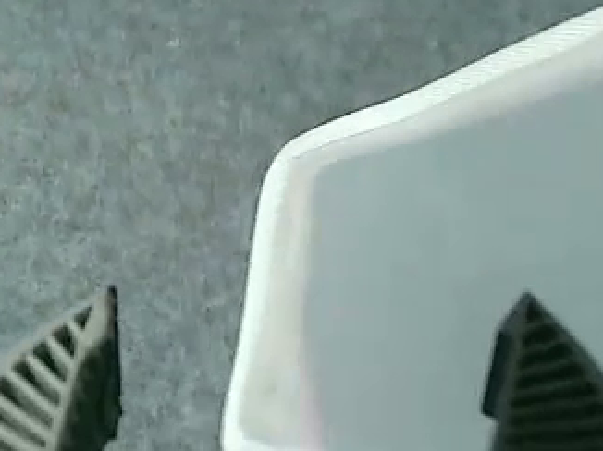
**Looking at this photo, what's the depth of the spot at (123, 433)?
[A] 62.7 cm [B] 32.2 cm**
B

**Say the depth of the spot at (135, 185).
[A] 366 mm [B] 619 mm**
A

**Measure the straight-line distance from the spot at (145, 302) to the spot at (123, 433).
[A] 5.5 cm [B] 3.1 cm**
A

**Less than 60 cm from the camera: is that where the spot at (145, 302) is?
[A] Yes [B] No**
A

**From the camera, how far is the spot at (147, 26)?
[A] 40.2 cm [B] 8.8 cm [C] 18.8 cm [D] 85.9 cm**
A

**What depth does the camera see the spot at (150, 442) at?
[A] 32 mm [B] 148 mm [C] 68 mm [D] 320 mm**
D

